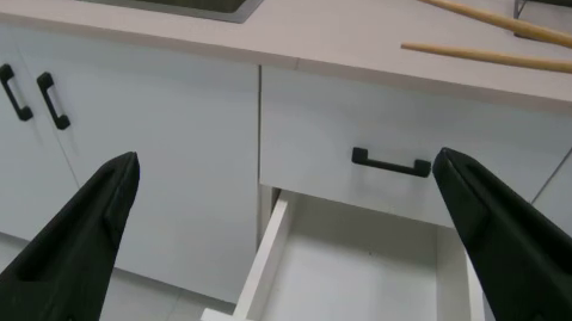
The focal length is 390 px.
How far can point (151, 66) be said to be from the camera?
53.8cm

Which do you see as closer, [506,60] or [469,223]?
[469,223]

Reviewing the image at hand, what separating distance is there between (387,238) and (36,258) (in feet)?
2.481

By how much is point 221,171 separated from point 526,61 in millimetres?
433

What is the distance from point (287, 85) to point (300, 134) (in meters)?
0.077

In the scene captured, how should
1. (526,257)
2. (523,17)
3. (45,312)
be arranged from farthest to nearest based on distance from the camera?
(523,17) → (526,257) → (45,312)

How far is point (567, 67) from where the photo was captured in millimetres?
481

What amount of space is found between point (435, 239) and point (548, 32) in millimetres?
406

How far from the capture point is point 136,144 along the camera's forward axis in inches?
25.45

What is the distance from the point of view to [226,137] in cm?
58.7

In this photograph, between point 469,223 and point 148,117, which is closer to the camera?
point 469,223

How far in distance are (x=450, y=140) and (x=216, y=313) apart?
0.361 metres

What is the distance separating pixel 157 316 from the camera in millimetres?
954

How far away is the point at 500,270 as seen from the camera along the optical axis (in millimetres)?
100

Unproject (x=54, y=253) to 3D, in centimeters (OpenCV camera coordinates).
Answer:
(-5.2, 2.1, 8.5)

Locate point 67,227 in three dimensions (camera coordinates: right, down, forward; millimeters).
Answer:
(-53, 16, 91)

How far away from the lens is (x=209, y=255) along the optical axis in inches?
31.37

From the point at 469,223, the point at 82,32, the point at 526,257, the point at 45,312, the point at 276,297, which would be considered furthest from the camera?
the point at 276,297

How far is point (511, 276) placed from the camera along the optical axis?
3.77 inches

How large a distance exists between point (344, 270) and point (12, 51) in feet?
2.158

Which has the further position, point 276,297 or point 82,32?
point 276,297

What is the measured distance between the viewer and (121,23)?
0.520 metres

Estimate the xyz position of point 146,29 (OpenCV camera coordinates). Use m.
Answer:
(-0.181, -0.169, 0.510)
